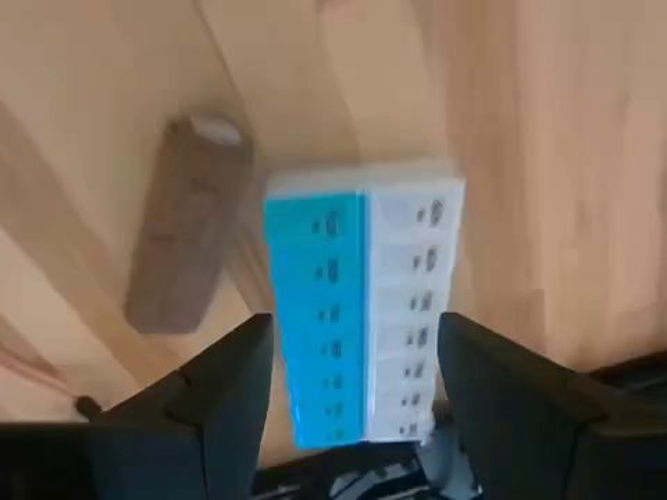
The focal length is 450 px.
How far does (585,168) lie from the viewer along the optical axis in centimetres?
24.8

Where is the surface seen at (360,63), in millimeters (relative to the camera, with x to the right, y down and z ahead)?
(12, -83, 200)

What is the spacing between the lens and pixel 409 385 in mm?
274

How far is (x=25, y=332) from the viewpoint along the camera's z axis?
0.257 m

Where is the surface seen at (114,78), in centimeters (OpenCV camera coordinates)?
(-9.4, -7.4, 18.8)

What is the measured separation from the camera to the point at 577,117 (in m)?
0.230

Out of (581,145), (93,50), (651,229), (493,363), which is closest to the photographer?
(493,363)

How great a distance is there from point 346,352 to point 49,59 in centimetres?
19.9

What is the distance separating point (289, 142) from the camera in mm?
216

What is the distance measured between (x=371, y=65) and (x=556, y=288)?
7.47 inches

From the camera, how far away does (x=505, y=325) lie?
30.8cm

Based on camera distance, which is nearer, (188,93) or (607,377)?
(188,93)

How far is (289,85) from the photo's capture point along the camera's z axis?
0.659 ft

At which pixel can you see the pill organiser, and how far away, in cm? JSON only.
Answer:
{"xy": [363, 309], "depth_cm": 23.6}

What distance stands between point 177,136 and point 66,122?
0.048 meters

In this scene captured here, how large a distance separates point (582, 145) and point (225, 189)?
0.185 meters

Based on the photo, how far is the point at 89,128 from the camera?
0.650ft
